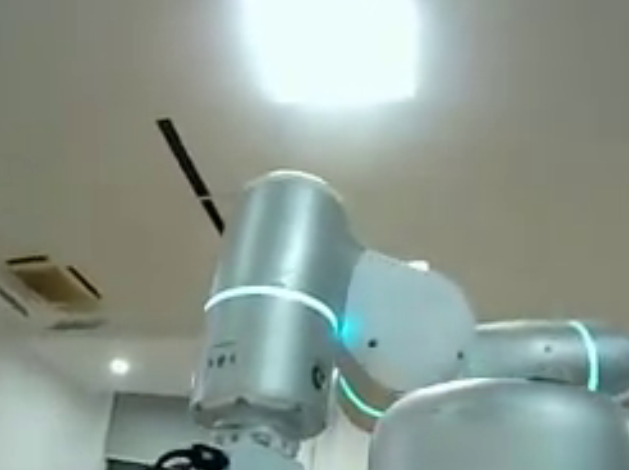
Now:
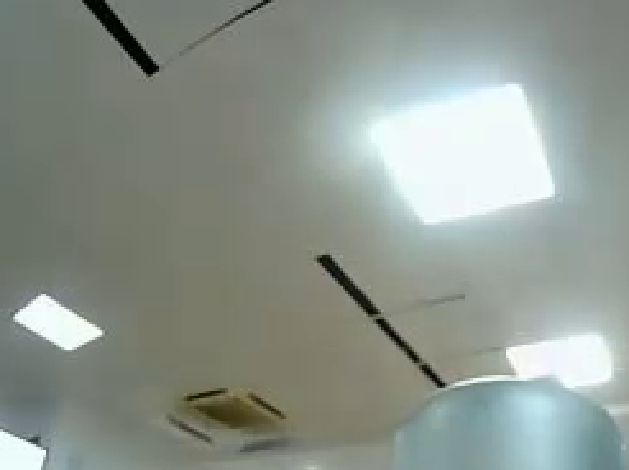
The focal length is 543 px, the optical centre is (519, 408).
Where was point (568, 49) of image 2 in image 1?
out of view
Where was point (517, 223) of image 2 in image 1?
[370, 122]
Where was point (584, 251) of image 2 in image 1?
[432, 168]
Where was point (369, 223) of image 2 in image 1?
[219, 92]
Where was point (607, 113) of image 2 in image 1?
[495, 25]
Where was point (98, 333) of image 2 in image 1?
out of view
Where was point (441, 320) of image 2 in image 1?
hidden
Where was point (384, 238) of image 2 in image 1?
[230, 112]
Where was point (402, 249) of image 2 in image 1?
[246, 127]
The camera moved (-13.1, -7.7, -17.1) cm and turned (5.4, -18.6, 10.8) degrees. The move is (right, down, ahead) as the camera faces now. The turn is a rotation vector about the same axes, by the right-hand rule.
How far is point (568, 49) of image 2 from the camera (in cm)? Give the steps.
Same point in image 1: out of view, so can't triangulate
Estimated depth ~ 152.5 cm
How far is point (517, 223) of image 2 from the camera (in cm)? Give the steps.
Same point in image 1: (370, 122)
Lens distortion: too large to triangulate
Estimated depth ~ 235.2 cm
